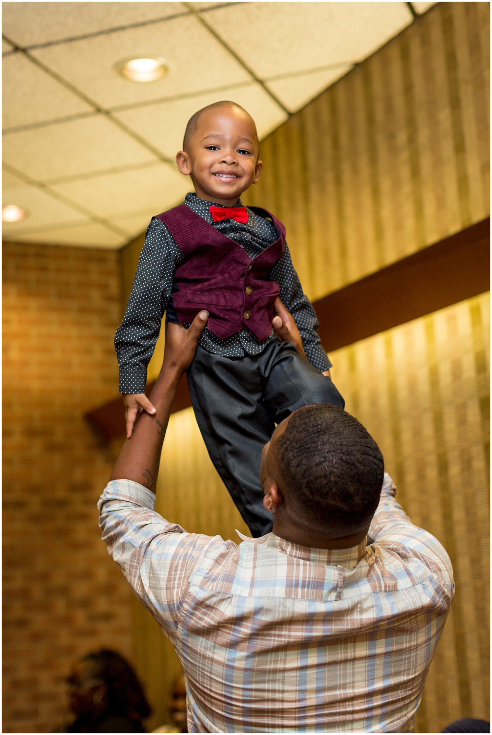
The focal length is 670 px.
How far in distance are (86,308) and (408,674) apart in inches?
180

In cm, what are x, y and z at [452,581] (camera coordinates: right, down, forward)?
(34, 35, 110)

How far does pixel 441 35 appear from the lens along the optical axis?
2.84 metres

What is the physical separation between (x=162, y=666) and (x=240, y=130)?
4.03m

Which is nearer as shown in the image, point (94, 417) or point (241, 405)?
point (241, 405)

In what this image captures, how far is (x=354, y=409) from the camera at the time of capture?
10.7 ft

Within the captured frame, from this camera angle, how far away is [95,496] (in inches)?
197

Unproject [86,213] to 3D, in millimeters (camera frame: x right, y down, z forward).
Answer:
(-1121, -1082, 4715)

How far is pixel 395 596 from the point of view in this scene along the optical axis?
3.37ft

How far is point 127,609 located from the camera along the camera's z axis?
493cm

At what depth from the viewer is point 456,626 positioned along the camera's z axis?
263 cm

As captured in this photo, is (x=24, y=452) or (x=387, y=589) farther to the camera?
(x=24, y=452)

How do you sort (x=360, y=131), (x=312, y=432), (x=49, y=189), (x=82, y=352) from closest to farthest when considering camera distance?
1. (x=312, y=432)
2. (x=360, y=131)
3. (x=49, y=189)
4. (x=82, y=352)

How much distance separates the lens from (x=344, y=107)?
3.39 metres

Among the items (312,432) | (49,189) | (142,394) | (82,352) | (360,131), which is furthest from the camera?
(82,352)

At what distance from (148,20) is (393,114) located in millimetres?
1169

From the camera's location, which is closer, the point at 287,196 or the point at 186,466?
the point at 287,196

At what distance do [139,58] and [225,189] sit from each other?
206 cm

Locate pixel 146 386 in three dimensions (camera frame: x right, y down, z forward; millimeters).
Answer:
(-672, 128, 4555)

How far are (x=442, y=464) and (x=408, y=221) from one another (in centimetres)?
107

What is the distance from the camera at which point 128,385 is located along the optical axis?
137 cm

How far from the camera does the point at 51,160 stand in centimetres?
398

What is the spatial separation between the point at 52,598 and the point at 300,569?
4.18 metres
